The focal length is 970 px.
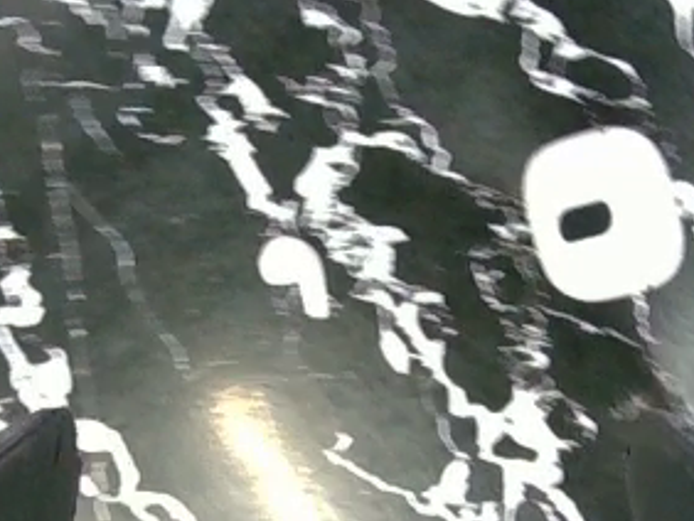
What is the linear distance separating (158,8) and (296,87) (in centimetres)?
5.9

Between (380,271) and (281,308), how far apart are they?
4.0 centimetres

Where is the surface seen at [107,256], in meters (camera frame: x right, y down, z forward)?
(-0.091, -0.001, 0.369)

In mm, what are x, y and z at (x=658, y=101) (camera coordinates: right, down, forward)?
(104, -53, 322)

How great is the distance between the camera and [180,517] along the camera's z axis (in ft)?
1.226

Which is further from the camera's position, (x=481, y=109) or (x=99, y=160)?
(x=99, y=160)

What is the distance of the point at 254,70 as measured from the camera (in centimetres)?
35.0

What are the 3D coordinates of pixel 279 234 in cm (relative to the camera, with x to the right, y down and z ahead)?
(-2.5, -0.9, 35.4)

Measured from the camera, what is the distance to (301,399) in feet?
1.176

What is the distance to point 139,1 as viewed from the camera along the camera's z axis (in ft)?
1.171

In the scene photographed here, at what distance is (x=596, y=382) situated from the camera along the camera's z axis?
0.335 metres

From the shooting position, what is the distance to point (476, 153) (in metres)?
0.337

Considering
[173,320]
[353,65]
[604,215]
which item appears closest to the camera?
[604,215]

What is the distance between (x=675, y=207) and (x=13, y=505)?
25.8cm

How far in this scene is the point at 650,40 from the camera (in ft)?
1.053

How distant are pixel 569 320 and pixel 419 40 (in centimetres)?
11.0

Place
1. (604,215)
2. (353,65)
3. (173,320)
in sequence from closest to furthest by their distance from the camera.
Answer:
(604,215), (353,65), (173,320)

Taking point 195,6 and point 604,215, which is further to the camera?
point 195,6

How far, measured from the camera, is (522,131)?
0.332 meters

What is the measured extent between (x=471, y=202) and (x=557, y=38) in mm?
62

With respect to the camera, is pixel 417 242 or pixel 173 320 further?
pixel 173 320

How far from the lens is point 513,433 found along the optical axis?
1.125 feet

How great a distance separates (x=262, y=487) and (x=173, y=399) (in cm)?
4.8
